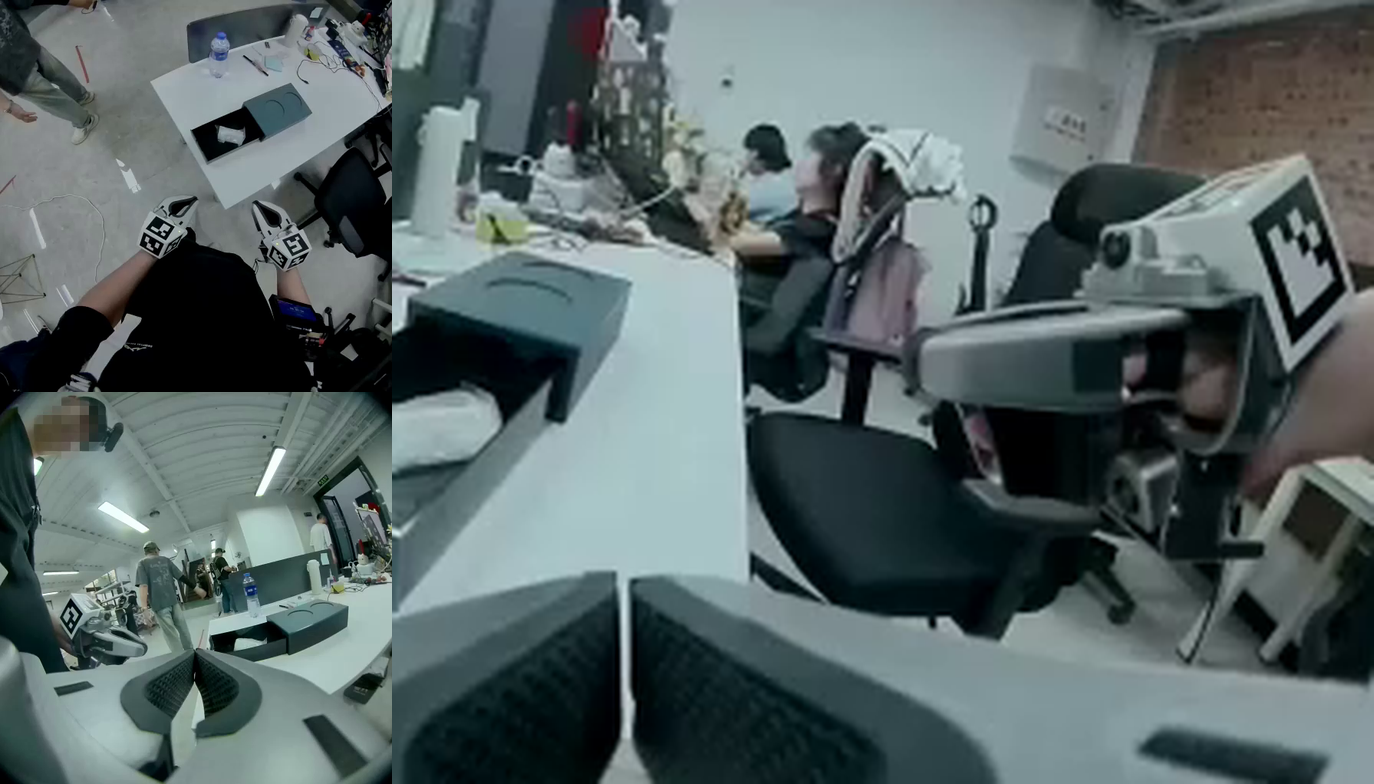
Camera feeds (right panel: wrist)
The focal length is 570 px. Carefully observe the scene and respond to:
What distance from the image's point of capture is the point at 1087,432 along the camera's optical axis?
10.99 inches

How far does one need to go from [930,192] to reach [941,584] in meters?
1.068

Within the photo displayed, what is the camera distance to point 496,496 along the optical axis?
29.3 centimetres

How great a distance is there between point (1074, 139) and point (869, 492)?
370.7 cm

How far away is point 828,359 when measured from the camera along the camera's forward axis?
174.4cm

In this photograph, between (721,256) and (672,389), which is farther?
(721,256)

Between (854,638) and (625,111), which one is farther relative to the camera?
(625,111)

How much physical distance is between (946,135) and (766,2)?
1.452 m

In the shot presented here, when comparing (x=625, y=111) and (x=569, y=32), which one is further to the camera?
(x=569, y=32)

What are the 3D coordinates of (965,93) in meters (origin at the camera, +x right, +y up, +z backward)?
(0.647, 1.915, -3.696)

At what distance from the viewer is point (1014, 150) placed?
12.827 feet

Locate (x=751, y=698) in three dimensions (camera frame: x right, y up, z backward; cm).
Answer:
(-1.6, -4.5, -8.0)

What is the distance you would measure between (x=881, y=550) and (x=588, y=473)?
0.614m

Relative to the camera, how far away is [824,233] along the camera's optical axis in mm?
1593

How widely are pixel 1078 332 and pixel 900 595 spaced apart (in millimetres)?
727

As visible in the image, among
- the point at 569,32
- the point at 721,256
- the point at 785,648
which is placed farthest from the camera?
the point at 569,32

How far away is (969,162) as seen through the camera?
12.704 feet

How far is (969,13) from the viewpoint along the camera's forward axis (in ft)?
11.498

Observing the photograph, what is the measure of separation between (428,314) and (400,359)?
43mm

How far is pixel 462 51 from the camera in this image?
2770 mm

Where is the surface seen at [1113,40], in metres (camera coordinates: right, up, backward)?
(1.783, 2.319, -3.824)

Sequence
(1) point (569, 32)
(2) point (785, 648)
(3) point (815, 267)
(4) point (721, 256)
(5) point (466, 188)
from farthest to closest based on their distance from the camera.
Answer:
1. (1) point (569, 32)
2. (3) point (815, 267)
3. (4) point (721, 256)
4. (5) point (466, 188)
5. (2) point (785, 648)

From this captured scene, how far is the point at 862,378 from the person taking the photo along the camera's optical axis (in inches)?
52.22
